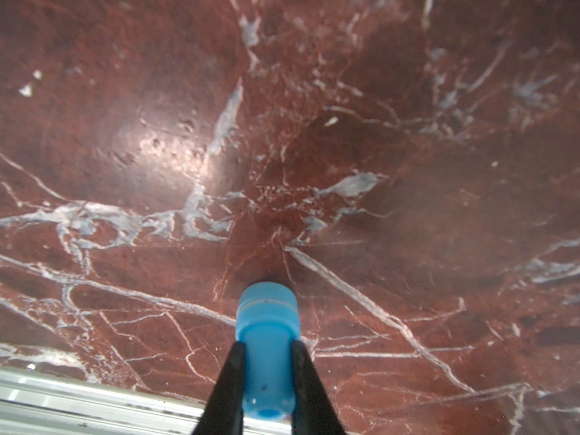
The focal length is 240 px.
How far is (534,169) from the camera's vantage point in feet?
0.27

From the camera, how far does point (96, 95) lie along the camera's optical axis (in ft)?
0.21

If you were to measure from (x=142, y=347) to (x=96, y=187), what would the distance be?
9.3 centimetres

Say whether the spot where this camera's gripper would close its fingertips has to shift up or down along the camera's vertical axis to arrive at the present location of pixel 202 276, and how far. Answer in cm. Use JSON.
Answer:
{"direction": "up", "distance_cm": 2.6}

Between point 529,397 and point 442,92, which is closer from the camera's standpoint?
point 442,92

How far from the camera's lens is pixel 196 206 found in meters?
0.08

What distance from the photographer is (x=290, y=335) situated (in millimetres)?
94

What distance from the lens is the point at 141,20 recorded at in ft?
0.19

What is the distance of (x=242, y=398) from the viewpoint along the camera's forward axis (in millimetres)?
66

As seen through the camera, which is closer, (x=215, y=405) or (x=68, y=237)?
(x=215, y=405)

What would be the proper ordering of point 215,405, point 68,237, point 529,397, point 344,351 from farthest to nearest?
point 529,397 → point 344,351 → point 68,237 → point 215,405

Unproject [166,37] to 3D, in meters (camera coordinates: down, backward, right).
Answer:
(-0.043, -0.059, -0.032)

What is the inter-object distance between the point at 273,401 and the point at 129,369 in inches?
4.60

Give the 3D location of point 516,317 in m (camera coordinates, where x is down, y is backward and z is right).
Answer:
(0.041, -0.119, 0.099)

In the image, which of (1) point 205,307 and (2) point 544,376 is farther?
(2) point 544,376

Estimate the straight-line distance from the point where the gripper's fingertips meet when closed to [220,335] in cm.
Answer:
3.9

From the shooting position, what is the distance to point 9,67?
0.06 m

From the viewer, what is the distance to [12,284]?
10.2 cm

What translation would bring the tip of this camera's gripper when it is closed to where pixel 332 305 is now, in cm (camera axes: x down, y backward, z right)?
(-1.3, -1.7, 2.8)

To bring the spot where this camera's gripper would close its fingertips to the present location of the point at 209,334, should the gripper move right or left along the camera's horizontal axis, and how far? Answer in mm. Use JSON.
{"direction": "left", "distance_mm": 33}

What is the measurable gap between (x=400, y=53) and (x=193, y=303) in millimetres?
116

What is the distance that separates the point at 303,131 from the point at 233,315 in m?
0.09

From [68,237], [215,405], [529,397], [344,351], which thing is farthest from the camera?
[529,397]

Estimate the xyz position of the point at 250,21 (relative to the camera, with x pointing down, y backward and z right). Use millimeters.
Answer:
(-45, -59, -10)

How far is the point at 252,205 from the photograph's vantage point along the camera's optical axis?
8.5cm

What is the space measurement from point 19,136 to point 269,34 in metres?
0.08

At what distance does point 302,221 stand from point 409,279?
5.2 centimetres
